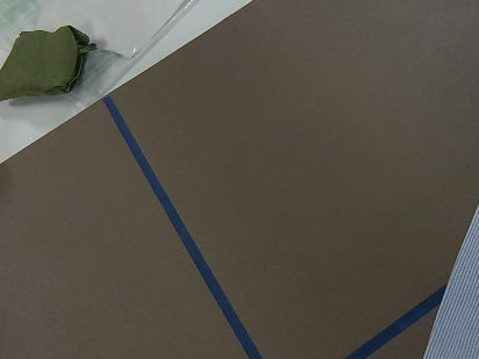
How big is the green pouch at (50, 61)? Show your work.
Physical span ≈ 12.5 cm
Edges: (1, 67), (87, 57)
Span in the image = √((87 − 1)² + (67 − 57)²) = 87 px
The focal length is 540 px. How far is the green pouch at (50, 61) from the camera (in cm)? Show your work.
Distance = focal length × physical span ÷ span in the image = 540 × 12.5 ÷ 87 = 77.6 cm
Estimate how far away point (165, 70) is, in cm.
62.5
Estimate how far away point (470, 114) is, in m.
0.525
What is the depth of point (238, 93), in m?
0.591
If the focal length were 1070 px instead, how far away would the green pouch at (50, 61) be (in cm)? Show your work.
Distance = focal length × physical span ÷ span in the image = 1070 × 12.5 ÷ 87 = 153.7 cm
